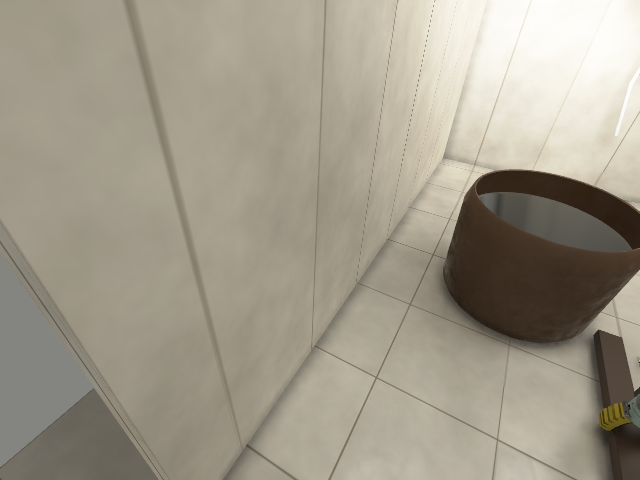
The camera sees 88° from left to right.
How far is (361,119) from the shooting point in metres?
0.70

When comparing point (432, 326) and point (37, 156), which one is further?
point (432, 326)

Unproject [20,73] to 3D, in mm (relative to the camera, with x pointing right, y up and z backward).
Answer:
(-183, 102, -202)

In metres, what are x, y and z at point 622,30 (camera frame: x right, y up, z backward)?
(1.299, 0.899, -1.423)

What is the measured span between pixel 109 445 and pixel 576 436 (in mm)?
1066

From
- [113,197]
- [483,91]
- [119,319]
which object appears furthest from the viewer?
[483,91]

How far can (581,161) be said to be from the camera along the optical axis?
173.1 cm

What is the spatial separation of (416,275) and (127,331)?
3.354 ft

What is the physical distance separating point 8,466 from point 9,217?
2.638ft

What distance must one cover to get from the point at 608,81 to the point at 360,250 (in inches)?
59.01

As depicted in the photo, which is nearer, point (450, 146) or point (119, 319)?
point (119, 319)

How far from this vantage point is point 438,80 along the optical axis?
1.24 metres

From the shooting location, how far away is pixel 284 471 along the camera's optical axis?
2.298 ft

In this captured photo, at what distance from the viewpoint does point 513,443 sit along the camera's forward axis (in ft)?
2.50

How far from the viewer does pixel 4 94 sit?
19.9 cm

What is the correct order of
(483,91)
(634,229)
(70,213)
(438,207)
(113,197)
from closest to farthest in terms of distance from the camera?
(70,213), (113,197), (634,229), (438,207), (483,91)

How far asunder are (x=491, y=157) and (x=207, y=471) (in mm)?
2009

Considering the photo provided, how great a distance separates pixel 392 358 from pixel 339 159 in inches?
22.82

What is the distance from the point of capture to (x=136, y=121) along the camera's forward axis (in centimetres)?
27.6

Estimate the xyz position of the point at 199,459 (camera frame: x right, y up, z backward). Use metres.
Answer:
(-0.206, -0.375, -0.566)

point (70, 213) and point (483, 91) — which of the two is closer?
point (70, 213)

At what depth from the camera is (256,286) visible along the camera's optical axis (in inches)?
21.37

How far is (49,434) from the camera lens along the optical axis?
73.9 centimetres
